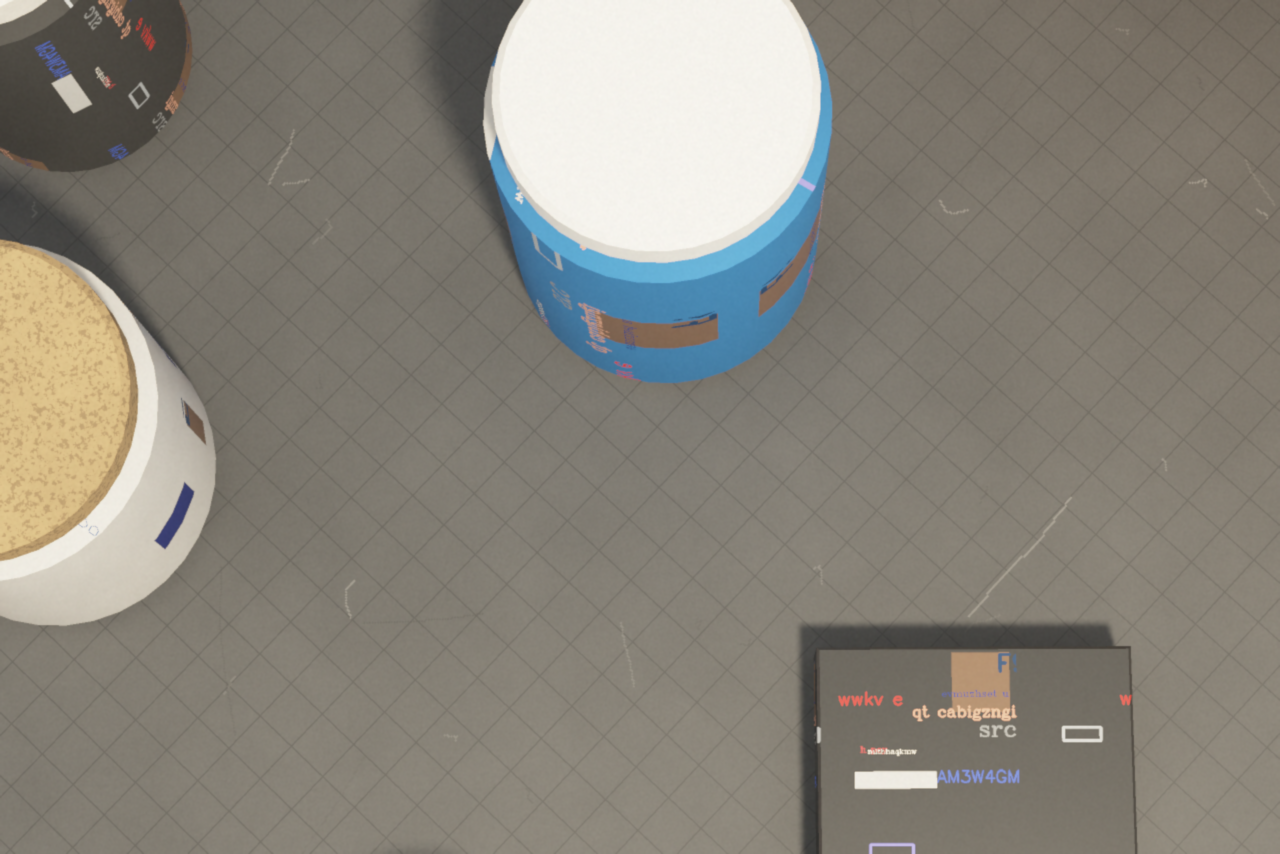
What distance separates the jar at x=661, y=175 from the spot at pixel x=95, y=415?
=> About 15.4 cm, straight-line.
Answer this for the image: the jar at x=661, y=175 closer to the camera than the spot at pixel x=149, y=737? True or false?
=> True.
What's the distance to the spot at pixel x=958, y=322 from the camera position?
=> That's 84.8 cm.
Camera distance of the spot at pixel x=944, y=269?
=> About 85.1 cm from the camera.
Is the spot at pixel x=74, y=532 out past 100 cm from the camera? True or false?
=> False.
